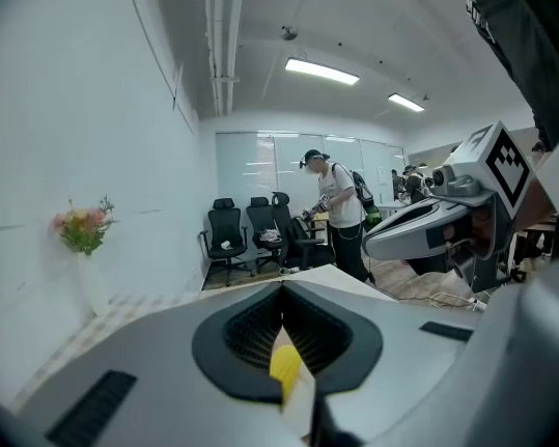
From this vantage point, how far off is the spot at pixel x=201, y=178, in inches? 86.4 in.
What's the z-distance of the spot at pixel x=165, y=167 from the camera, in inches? 39.5 in.
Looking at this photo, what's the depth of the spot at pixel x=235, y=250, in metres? 1.985 m.
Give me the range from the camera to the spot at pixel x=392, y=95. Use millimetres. 1950 mm.
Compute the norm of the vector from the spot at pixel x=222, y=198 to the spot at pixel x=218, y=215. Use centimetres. 27.9 cm.
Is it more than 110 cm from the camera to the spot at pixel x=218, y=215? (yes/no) Yes.
